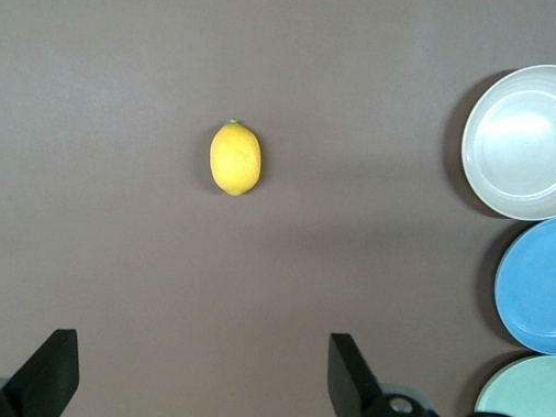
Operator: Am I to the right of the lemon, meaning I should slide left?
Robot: No
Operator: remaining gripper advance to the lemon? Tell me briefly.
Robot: Looks like 13.7 inches.
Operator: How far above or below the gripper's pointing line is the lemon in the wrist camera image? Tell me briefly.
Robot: Estimate: 3.0 inches up.
